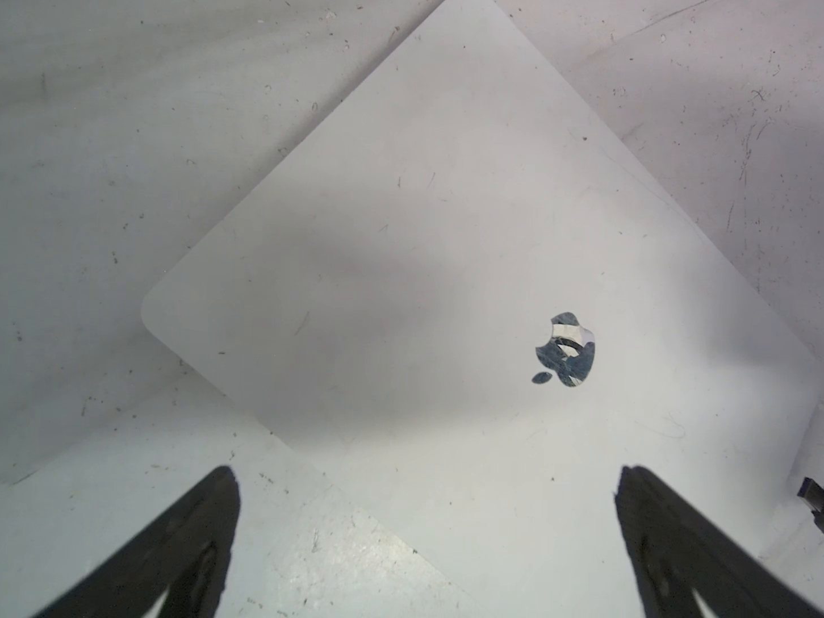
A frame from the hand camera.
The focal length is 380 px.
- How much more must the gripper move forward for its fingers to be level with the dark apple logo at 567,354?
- ~8.6 cm
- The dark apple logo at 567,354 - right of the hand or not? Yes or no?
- yes
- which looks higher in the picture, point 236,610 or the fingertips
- the fingertips
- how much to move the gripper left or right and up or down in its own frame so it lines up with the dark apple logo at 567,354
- 6.4 cm right and 2.8 cm down
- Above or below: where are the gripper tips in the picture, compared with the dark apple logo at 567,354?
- below
